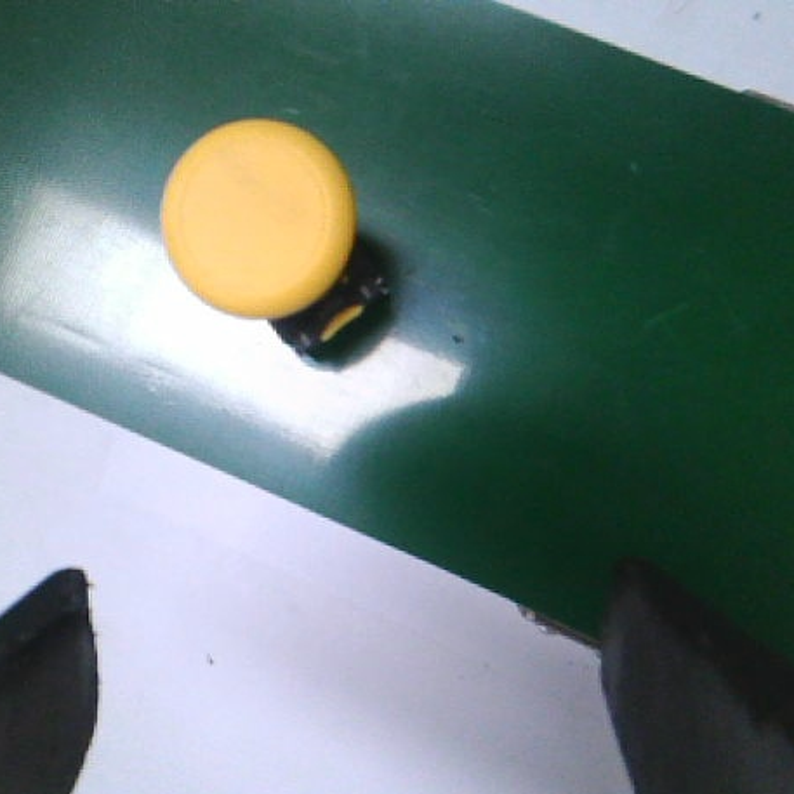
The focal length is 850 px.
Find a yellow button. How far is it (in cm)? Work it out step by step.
Position in the image: (261, 219)
Edge pixels: (258, 119), (258, 318)
Size in the image = 318 - 119 = 199 px
Real size ≈ 3.8 cm
Distance from the camera = focal length · real size / size in the image = 850 · 3.8 / 199 = 16.2 cm
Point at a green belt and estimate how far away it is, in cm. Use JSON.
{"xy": [631, 313], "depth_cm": 22.9}
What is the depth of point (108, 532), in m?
0.31
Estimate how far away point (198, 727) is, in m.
0.31
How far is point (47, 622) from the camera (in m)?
0.10
